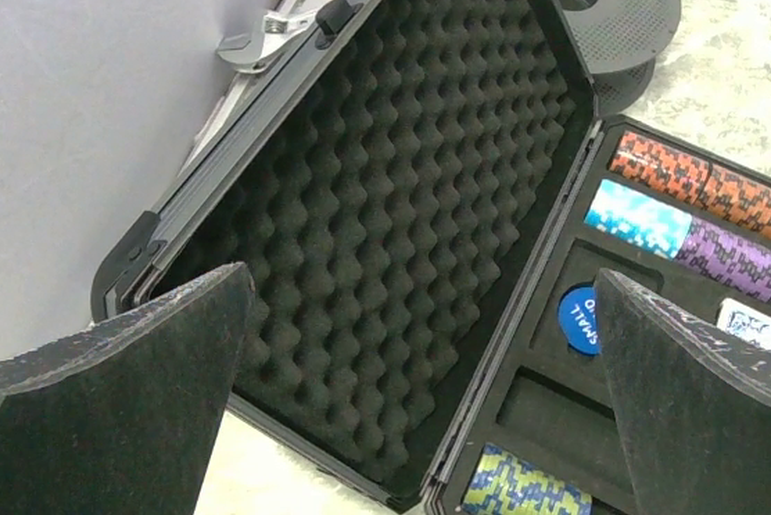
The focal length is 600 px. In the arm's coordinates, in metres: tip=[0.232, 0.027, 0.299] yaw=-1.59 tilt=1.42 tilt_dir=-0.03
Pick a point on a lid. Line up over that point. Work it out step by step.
Lid: at (379, 185)
Going straight down, the gripper lands at: (400, 441)
Offset right in the picture ≈ -0.018 m
Offset up in the picture ≈ 0.121 m
Picture right, in the arm's axes = (cos(yaw), sin(yaw)) = (cos(-1.59), sin(-1.59)) = (-0.019, -1.000)
Picture up, in the arm's axes = (-sin(yaw), cos(yaw)) = (1.000, -0.019)
Move = offset right × picture right + offset up × picture up = -0.018 × (-0.019, -1.000) + 0.121 × (1.000, -0.019) = (0.121, 0.016) m
Target = tip + move = (0.232, 0.027) + (0.121, 0.016) = (0.353, 0.043) m
Length of the move = √(0.121² + 0.016²) = 0.122 m
Lined up before moving (within 0.02 m)? 0.122 ≥ 0.02, so no
